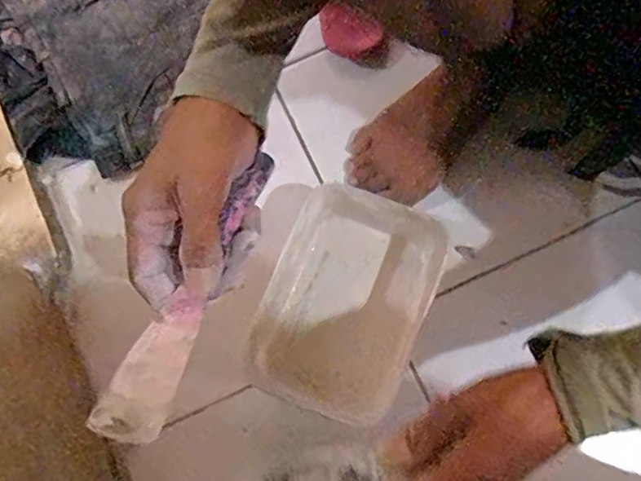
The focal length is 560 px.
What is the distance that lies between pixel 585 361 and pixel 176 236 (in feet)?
0.863

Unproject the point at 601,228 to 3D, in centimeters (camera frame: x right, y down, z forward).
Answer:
(28.5, -1.2, 56.3)

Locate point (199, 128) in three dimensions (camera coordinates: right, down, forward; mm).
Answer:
(-71, -66, 325)

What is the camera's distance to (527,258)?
0.569m

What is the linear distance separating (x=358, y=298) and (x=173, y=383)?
0.286 m

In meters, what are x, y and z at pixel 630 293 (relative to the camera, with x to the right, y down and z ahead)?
(0.307, 0.053, 0.550)

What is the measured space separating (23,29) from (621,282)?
697mm

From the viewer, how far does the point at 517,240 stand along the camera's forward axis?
1.871 ft

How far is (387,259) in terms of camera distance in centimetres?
56.6

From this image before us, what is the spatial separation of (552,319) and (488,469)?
0.910 ft

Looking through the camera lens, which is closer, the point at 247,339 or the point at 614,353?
the point at 614,353

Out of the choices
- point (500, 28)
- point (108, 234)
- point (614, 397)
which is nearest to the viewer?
point (614, 397)

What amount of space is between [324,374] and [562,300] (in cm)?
25.2

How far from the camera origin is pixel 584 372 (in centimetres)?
33.2

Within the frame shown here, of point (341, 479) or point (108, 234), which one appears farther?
point (108, 234)

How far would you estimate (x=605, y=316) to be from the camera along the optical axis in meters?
0.551

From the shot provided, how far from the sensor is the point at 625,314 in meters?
0.548

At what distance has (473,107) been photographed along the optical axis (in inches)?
21.50

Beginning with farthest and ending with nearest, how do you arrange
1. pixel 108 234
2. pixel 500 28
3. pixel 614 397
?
pixel 108 234 > pixel 500 28 > pixel 614 397

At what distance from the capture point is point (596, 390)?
1.077 ft

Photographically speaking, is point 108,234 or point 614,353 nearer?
point 614,353

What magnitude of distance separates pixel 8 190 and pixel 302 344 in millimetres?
347

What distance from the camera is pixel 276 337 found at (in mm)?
555
